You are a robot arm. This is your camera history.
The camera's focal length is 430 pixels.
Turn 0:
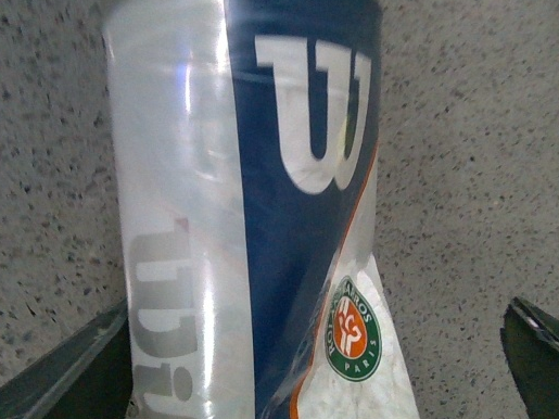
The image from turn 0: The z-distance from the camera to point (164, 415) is 7.5 centimetres.
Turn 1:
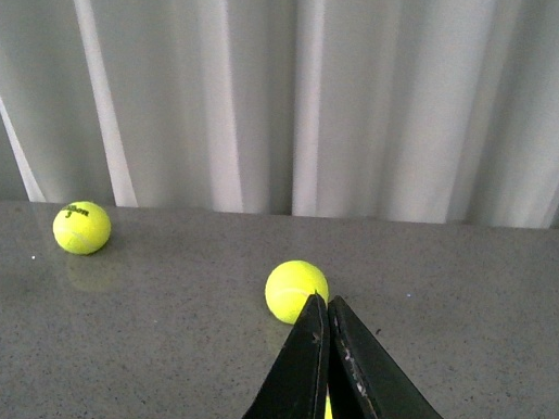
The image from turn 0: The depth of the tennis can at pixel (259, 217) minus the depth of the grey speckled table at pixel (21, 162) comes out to -5.2 centimetres.
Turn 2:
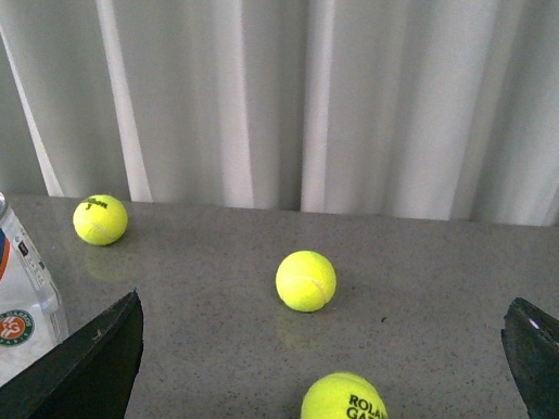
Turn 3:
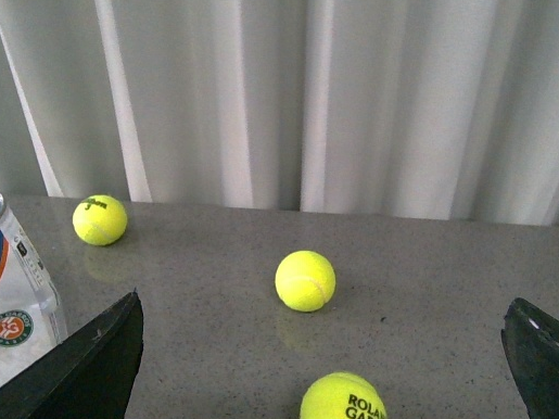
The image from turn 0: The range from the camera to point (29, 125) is 12.8 centimetres.
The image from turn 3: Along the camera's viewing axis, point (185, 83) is 63.1 centimetres out.
